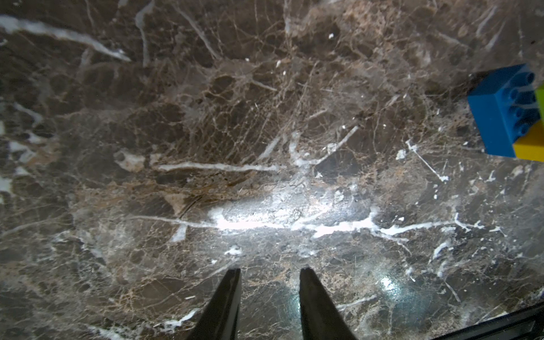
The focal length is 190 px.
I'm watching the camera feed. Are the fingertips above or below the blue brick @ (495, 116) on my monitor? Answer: below
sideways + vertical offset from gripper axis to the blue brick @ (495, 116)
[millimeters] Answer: 181 mm right / 56 mm up
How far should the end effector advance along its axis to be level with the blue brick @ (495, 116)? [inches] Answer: 3.6 in
